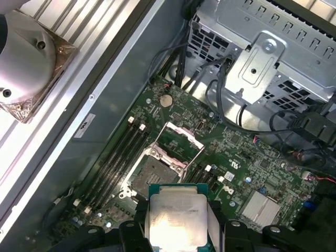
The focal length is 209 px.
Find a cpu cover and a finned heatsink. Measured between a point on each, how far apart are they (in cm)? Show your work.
Cpu cover: pixel (184, 132), depth ≈ 32.4 cm
Finned heatsink: pixel (260, 208), depth ≈ 30.8 cm
Difference across the image ≈ 16.1 cm
Depth difference = 32.4 - 30.8 = 1.6 cm
Total distance = sqrt(difference across the image^2 + depth difference^2) = sqrt(16.1^2 + 1.6^2) = 16.2 cm
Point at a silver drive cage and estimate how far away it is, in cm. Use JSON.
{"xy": [262, 52], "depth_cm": 24.9}
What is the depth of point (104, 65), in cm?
18.2
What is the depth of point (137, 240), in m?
0.091
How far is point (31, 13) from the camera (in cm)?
37.0
